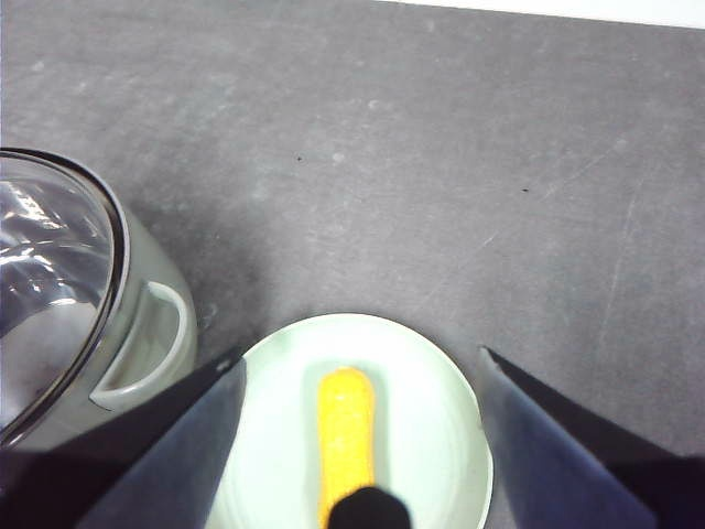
Question: What left/right and up/down correction puts the yellow corn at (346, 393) dead ahead of the jaws?
A) 0.010 metres left, 0.131 metres down B) 0.010 metres left, 0.131 metres up
Answer: A

Question: How deep is the yellow corn relative to the fingertips, in the gripper's pointing direction?
A) 0.092 metres B) 0.164 metres C) 0.052 metres D) 0.029 metres
Answer: B

Question: How close are the fingertips to the lid at (57, 245), distance-wise?
A) 0.157 metres B) 0.336 metres
Answer: B

